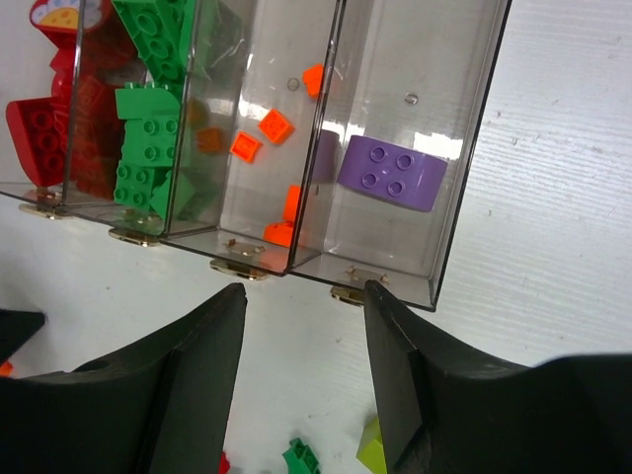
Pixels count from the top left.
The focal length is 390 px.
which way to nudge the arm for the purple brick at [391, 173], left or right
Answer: Right
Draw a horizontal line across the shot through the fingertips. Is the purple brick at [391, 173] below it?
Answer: No
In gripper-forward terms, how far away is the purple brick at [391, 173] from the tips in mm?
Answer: 96 mm
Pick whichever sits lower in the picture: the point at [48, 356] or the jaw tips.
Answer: The point at [48, 356]
